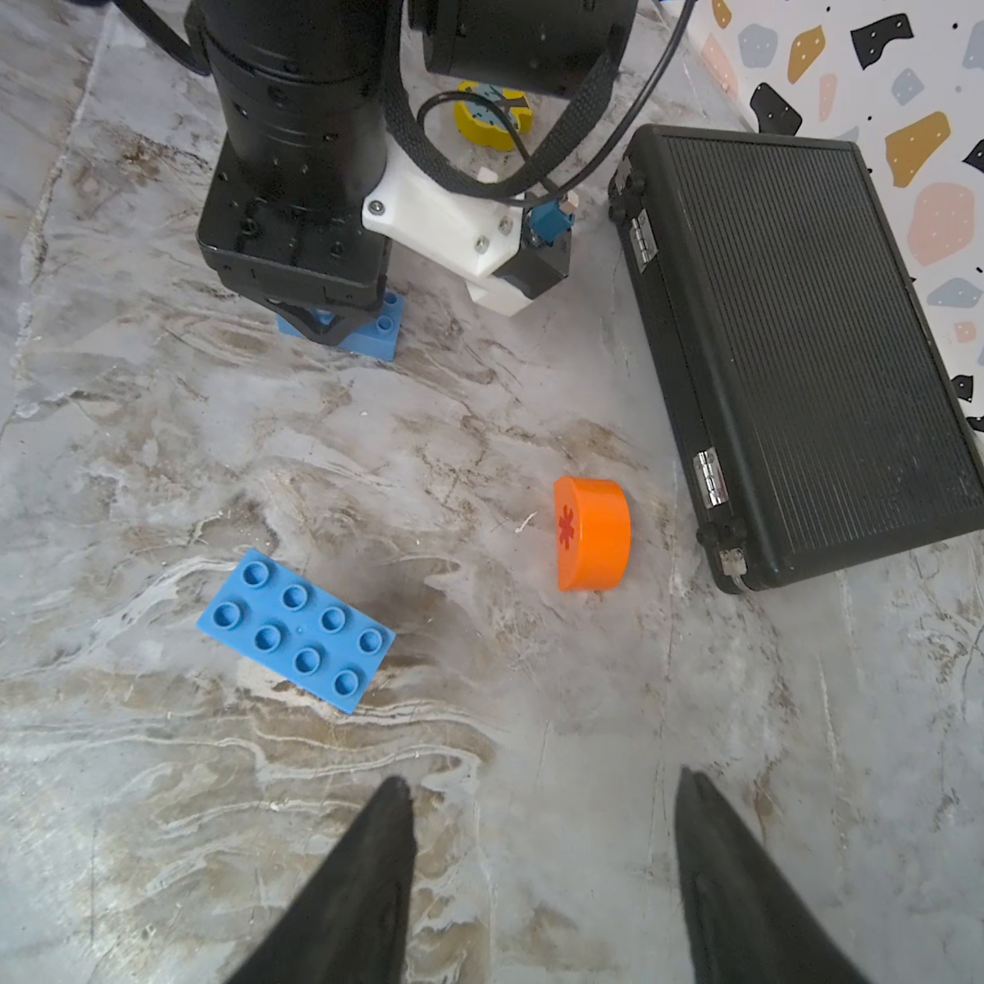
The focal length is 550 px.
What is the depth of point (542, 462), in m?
0.348
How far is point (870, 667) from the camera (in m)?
0.394
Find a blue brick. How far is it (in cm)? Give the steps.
Pixel: (269, 617)
Opposite edges: (222, 587), (373, 676)
Span in the image = sqrt((373 - 222)^2 + (676 - 587)^2) = 175 px
True span ≈ 6.3 cm
Distance from the camera = focal length * true span / span in the image = 550 * 6.3 / 175 = 19.8 cm
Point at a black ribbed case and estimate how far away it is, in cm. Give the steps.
Pixel: (826, 448)
Opposite edges: (738, 133), (860, 563)
Span in the image = sqrt((860 - 738)^2 + (563 - 133)^2) = 447 px
True span ≈ 29.0 cm
Distance from the camera = focal length * true span / span in the image = 550 * 29.0 / 447 = 35.7 cm
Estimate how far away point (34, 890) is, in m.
0.220
